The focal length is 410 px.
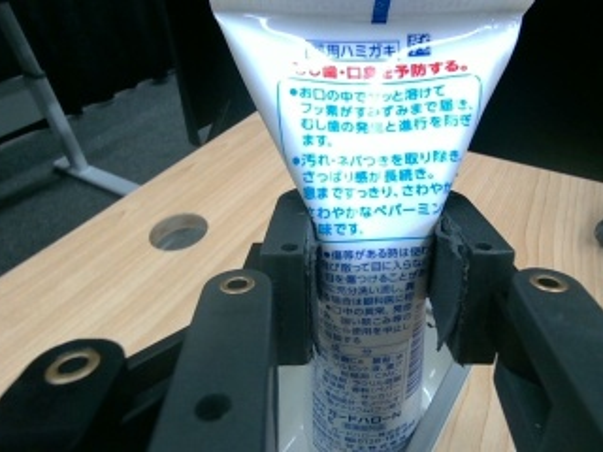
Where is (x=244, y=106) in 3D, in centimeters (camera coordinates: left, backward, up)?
(19.1, -141.7, 40.7)

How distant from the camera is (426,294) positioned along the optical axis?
10.1 centimetres

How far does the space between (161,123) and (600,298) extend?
79.96 inches

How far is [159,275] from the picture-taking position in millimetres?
328

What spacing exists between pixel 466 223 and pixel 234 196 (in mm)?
332

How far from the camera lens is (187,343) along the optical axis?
62 mm

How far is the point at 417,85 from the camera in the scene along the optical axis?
8.3 cm

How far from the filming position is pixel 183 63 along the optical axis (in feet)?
3.989

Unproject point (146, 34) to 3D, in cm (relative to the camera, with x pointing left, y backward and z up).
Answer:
(81.4, -223.9, 101.1)

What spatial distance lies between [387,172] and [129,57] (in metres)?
2.513

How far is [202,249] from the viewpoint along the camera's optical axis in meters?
0.347

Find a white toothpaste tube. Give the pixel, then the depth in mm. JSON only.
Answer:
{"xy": [375, 142], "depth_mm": 86}

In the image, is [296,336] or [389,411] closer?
[296,336]

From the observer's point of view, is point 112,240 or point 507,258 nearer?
point 507,258

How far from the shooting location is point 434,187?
89 millimetres

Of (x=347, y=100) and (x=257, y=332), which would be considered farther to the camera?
(x=347, y=100)

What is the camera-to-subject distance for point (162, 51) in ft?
7.658

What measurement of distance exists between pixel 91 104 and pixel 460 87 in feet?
8.084
